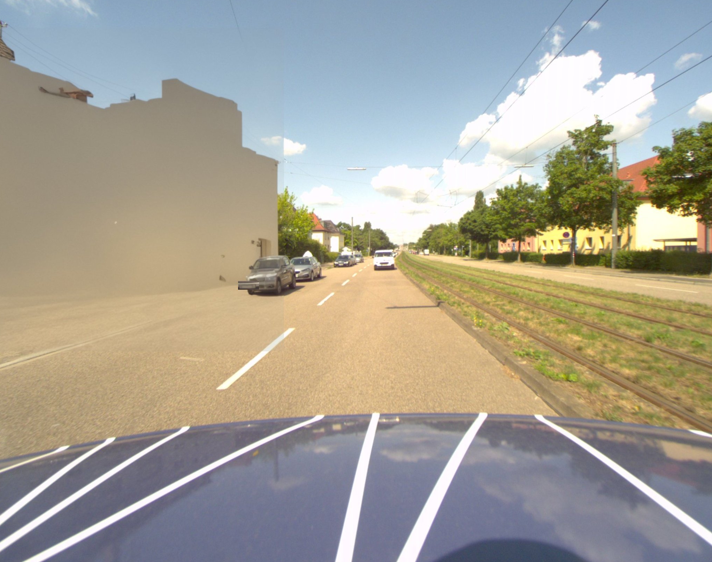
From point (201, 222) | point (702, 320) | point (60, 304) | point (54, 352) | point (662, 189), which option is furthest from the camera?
point (201, 222)

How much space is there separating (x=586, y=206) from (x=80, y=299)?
3479 cm

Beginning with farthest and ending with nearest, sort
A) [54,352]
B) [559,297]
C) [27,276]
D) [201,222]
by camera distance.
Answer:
1. [201,222]
2. [27,276]
3. [559,297]
4. [54,352]

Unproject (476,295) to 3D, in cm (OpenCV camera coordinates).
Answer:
(455, 53, 1162)

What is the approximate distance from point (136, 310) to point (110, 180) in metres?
9.57

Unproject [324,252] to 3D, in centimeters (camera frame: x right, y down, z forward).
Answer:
(-477, -472, 5073)

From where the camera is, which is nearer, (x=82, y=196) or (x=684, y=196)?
(x=82, y=196)

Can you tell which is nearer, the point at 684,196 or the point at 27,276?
the point at 27,276

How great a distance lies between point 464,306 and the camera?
955 centimetres

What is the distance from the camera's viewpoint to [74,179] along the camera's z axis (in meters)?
14.1

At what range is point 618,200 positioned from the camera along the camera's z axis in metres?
25.0

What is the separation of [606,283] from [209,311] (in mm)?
19968

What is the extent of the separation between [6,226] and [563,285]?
23.2 meters

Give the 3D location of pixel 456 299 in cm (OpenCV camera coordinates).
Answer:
(357, 63, 1095)

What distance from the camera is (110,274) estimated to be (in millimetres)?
12704

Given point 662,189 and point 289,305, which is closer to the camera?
point 289,305

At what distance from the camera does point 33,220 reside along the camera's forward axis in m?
12.7

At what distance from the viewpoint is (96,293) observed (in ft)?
39.5

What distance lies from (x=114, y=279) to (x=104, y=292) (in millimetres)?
650

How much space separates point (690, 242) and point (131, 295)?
3837 centimetres

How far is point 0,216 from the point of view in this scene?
11661 millimetres

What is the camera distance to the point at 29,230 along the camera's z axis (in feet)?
41.3

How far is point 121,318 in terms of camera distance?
30.7ft
